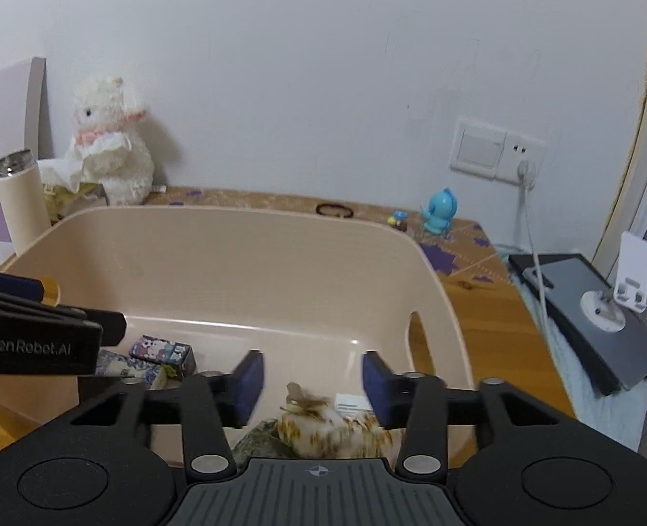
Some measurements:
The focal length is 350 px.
Question: Is the spot at [94, 81] in front of the spot at [46, 272], as seen from the camera? Return a boolean.
Answer: False

Question: Please report the distance between the lens and the spot at [396, 353].
Answer: 25.9 cm

Question: In this picture, how far from the camera is the spot at [493, 164]?
Answer: 54.2 cm

Question: Between the spot at [94, 81] and the spot at [276, 107], how far is it?
Answer: 30.0 cm

Question: What's the z-distance of the spot at [340, 193] from the camera?
Answer: 59.7 cm

Question: camera to the spot at [276, 107] distance pls
Answer: 52.3 cm

